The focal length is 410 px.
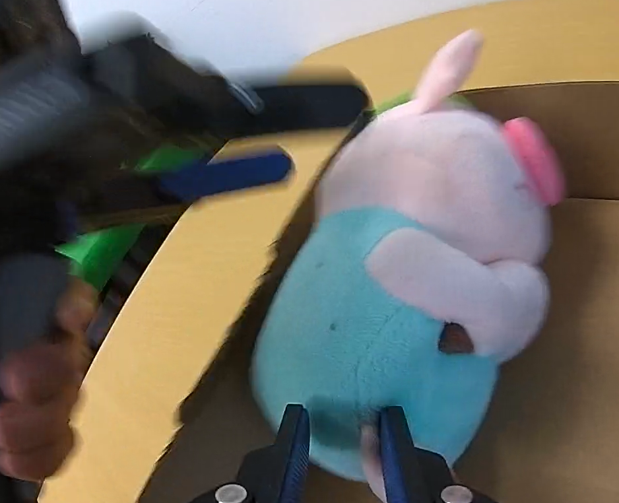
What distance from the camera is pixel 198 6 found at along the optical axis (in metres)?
0.93

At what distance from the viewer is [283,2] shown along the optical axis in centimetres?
85.4

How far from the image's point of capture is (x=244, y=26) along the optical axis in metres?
0.94

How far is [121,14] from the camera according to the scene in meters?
0.97

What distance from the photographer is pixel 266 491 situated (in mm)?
80

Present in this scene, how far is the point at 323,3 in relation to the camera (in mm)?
642

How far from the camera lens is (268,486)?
8.2 cm
